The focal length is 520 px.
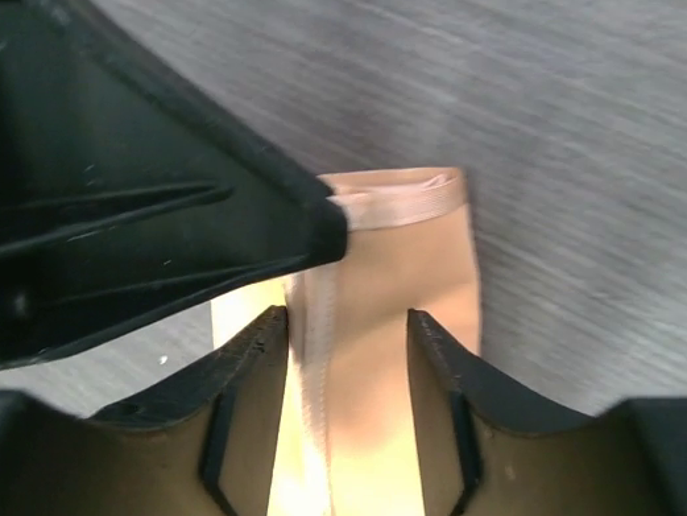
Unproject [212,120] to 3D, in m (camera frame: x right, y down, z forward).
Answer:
(-0.025, -0.026, 0.098)

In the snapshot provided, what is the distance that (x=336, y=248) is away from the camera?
4.94 inches

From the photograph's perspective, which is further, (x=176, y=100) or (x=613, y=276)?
(x=613, y=276)

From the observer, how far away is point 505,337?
0.548 ft

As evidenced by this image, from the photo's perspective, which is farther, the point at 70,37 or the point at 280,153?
the point at 280,153

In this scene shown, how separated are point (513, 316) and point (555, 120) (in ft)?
0.203

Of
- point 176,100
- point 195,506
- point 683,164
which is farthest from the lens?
point 683,164

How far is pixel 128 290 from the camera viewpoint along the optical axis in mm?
108

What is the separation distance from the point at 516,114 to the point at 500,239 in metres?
0.039

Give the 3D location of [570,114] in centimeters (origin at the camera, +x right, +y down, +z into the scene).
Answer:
(6.8, -4.3, 15.3)

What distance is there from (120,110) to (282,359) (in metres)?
0.071

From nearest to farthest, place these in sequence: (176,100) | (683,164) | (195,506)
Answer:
1. (195,506)
2. (176,100)
3. (683,164)

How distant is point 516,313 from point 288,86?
111mm

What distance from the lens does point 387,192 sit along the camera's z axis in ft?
0.441

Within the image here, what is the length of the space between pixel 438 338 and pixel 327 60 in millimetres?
110

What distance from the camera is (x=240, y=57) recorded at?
191mm

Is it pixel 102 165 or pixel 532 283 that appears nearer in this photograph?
pixel 102 165

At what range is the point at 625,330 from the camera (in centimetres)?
15.4

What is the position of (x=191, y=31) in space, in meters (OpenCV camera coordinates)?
(-0.058, -0.087, 0.198)

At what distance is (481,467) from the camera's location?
59 mm

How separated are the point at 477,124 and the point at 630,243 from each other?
0.058 meters

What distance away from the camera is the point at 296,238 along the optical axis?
119 mm

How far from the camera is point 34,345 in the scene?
0.313 ft
